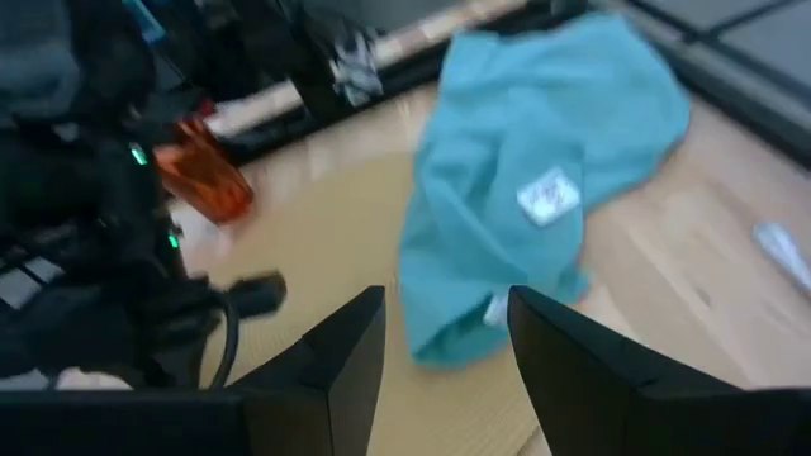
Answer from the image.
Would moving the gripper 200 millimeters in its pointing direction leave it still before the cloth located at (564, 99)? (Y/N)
Y.

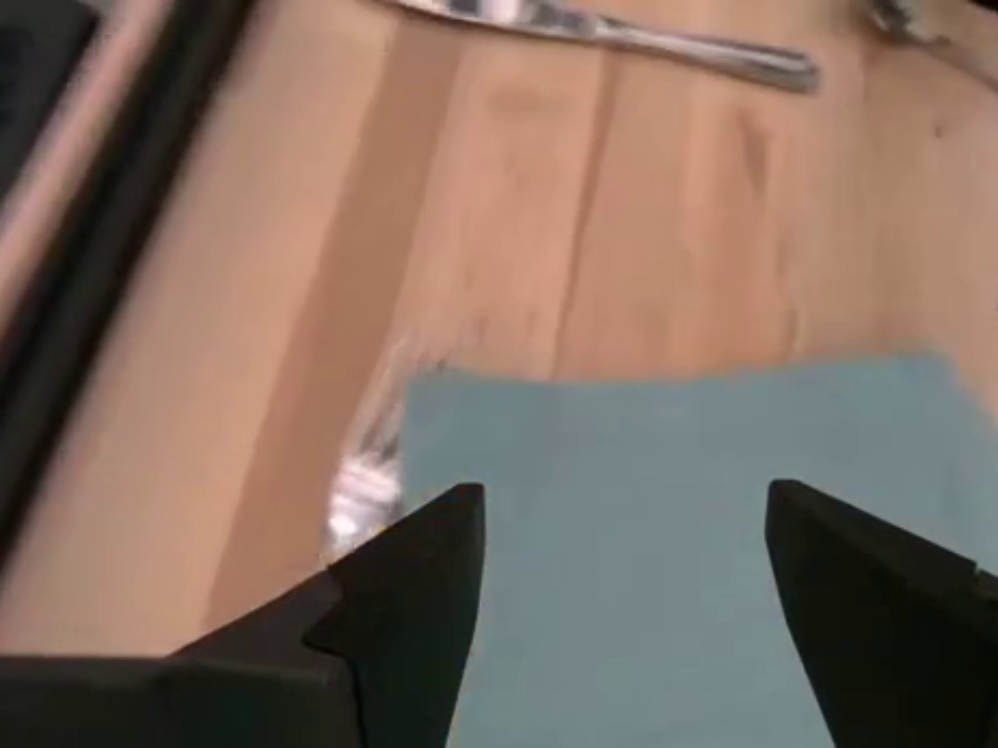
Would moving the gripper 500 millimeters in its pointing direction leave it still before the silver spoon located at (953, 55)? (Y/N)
N.

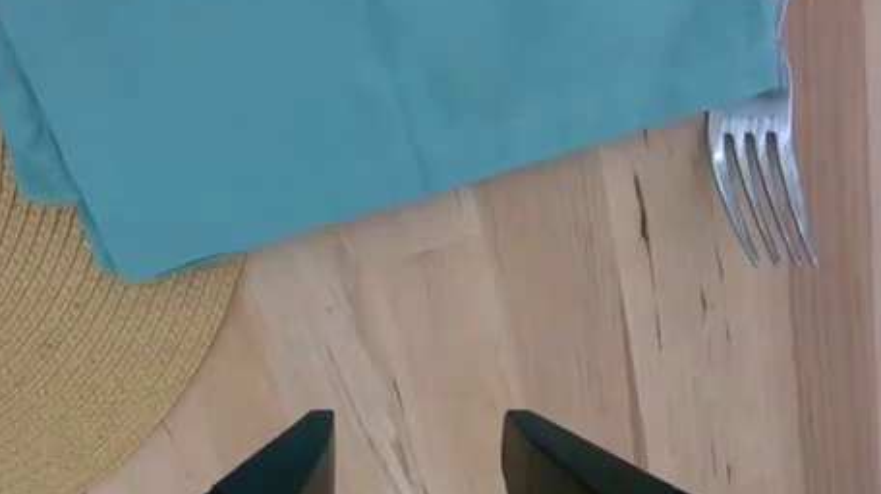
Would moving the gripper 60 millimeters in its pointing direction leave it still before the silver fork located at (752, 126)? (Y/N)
Y.

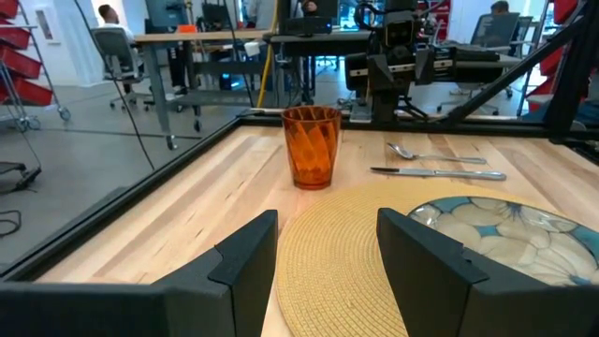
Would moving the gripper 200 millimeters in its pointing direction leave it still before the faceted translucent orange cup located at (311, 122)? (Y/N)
Y.

